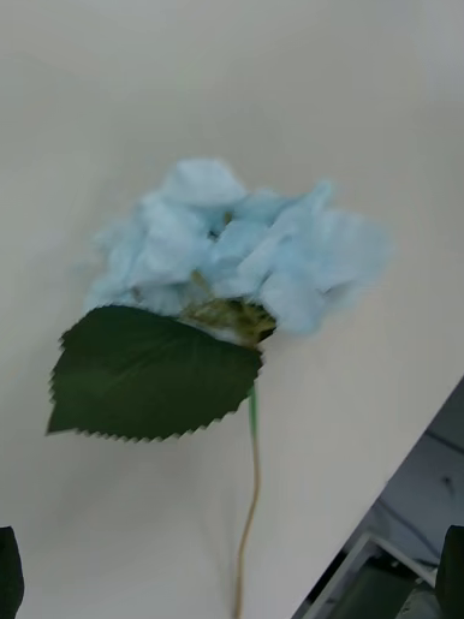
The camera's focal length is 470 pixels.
Depth to the blue flower seen at 241,248, please. No need to be exact. Don't use digits.

two hundred eight millimetres

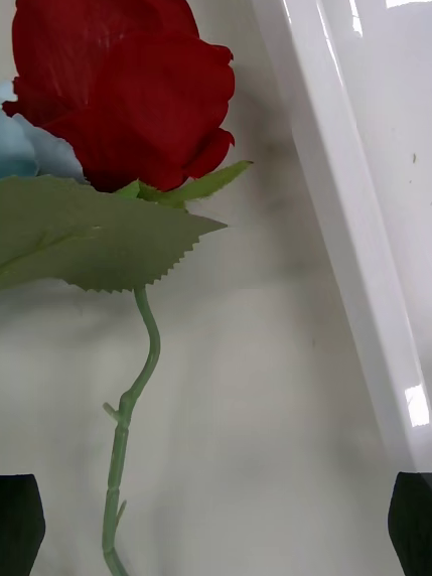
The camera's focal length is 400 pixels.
Depth to pixel 161,523, please. No need to be exact. Don't use digits.

one hundred ninety-nine millimetres

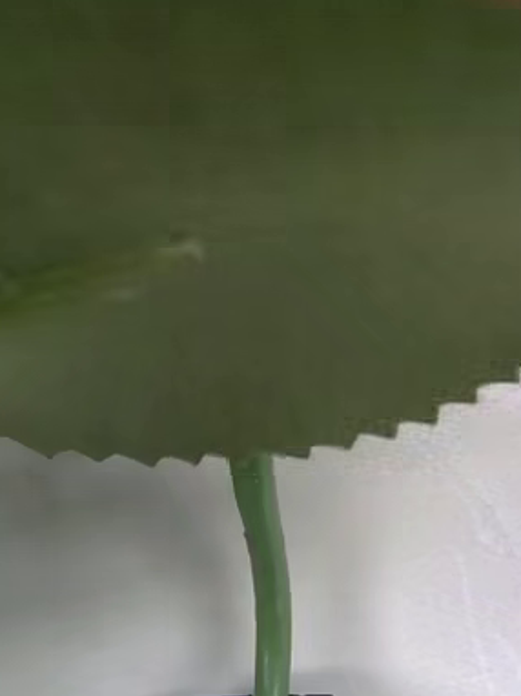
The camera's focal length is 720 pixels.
Depth to pixel 259,241, please. No need to be exact. Don't use digits.

ninety millimetres

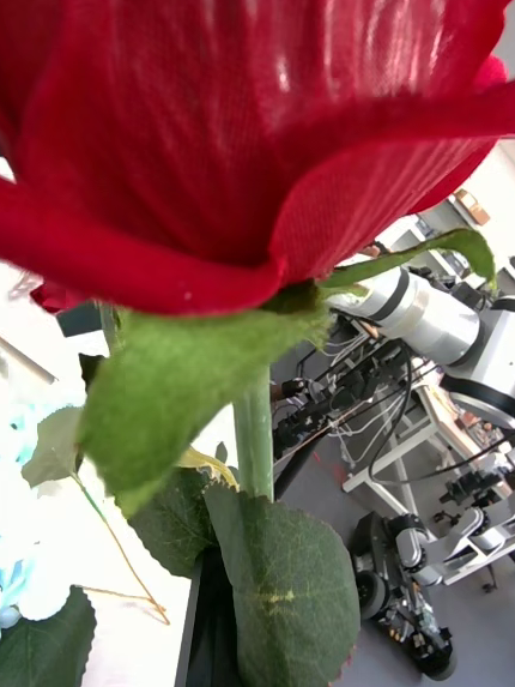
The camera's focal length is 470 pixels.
Depth to pixel 19,661, please. No need to be exact. Don't use digits.

three hundred millimetres

